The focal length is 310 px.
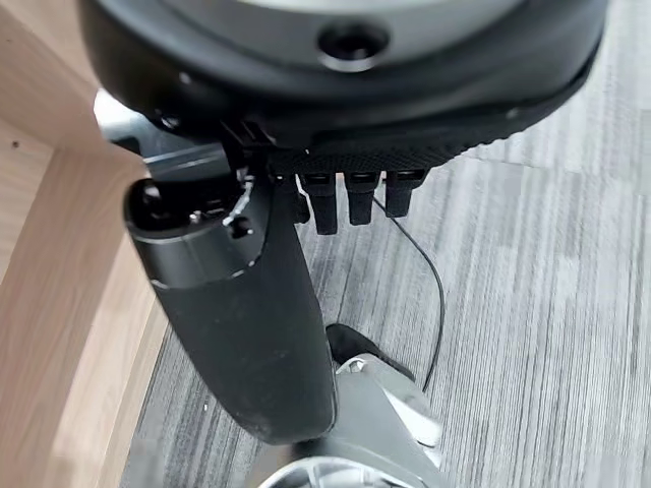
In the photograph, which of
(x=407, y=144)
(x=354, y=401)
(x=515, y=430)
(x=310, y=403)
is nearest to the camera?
(x=407, y=144)

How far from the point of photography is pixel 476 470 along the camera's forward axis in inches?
20.17

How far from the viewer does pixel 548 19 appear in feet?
0.143

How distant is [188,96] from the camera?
0.048m

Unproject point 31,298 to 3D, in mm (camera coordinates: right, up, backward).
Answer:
(-527, -79, -557)

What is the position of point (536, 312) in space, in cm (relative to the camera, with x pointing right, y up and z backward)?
(37.2, -10.2, -54.3)

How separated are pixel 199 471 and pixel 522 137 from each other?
0.860 metres

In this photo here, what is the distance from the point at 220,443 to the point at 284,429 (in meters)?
0.557

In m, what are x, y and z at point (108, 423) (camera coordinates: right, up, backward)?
(-0.356, -0.279, -0.513)

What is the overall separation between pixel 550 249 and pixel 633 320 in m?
0.174

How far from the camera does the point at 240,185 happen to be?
0.062 meters

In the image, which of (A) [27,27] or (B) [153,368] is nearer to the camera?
(A) [27,27]

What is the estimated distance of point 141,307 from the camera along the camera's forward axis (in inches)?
21.26

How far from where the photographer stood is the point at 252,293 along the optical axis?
0.210ft

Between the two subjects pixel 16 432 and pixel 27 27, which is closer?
pixel 27 27

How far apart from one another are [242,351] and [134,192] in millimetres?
41

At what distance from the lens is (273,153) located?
6.6cm

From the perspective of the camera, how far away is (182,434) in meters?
0.557

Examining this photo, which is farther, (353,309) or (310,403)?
(353,309)

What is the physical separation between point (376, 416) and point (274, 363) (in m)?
0.145

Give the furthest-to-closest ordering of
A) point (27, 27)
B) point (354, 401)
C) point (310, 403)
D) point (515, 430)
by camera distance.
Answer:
point (515, 430)
point (27, 27)
point (354, 401)
point (310, 403)

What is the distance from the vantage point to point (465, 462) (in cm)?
51.6

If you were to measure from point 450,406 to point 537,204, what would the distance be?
1.312ft
